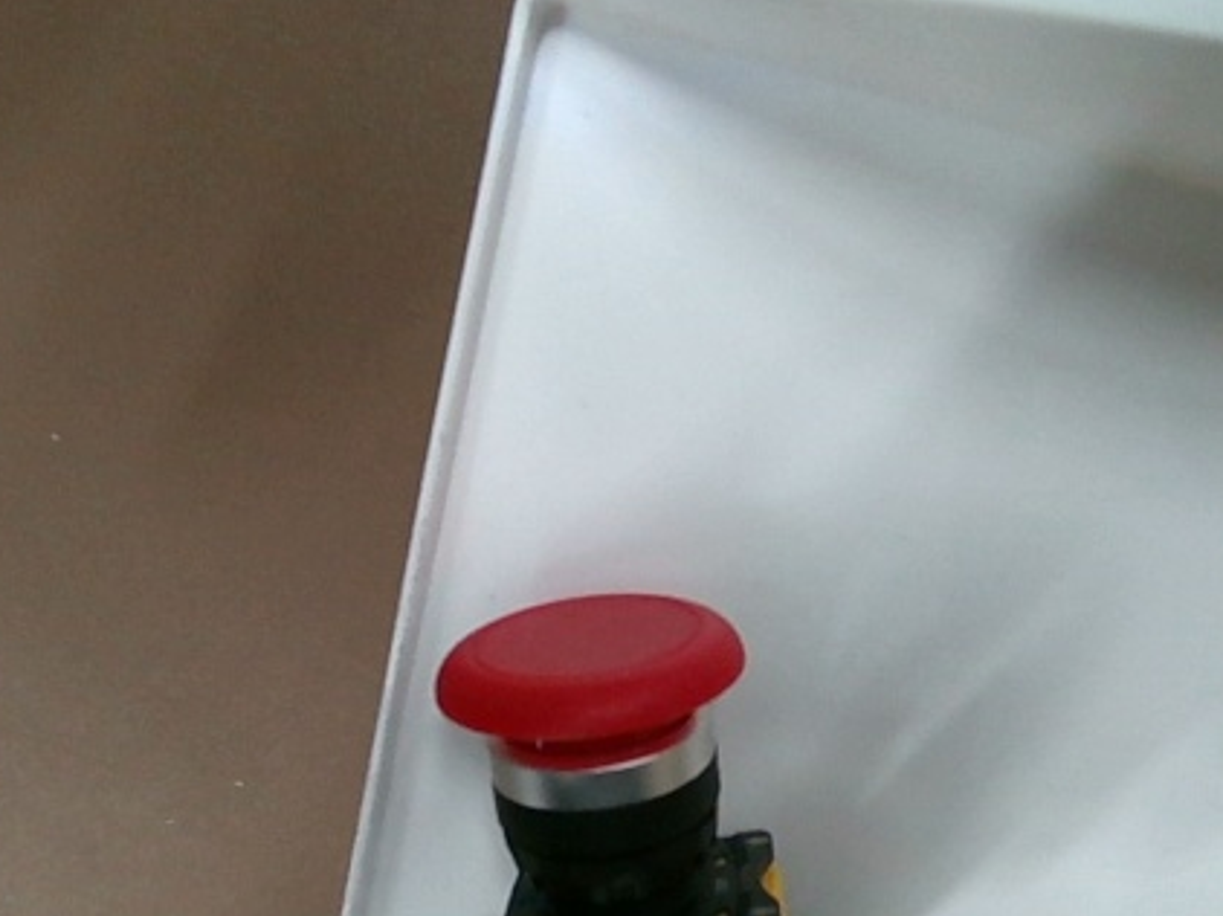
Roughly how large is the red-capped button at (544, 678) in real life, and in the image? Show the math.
True size ≈ 3.6 cm
Edge pixels: (439, 678), (737, 678)
Size in the image = 737 - 439 = 298 px
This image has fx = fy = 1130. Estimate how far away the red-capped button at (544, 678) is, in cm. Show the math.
Distance from the camera = focal length × true size / size in the image = 1130 × 3.6 / 298 = 13.7 cm
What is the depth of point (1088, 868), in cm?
17.1
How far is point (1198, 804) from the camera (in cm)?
16.9
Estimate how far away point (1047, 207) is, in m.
0.138
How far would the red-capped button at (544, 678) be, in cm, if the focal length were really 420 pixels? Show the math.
Distance from the camera = focal length × true size / size in the image = 420 × 3.6 / 298 = 5.1 cm
